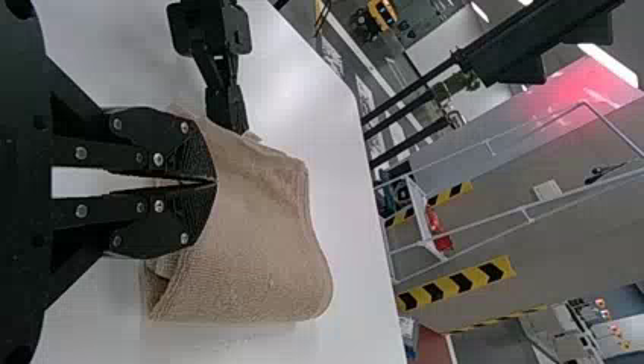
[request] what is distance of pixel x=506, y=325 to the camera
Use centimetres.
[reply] around 466.3cm
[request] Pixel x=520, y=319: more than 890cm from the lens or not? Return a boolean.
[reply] false
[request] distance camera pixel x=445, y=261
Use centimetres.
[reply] around 208.1cm
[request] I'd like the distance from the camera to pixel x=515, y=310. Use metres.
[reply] around 2.318m
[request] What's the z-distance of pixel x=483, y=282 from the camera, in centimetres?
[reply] around 196.3cm
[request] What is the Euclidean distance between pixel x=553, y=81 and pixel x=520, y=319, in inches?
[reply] around 191.0in
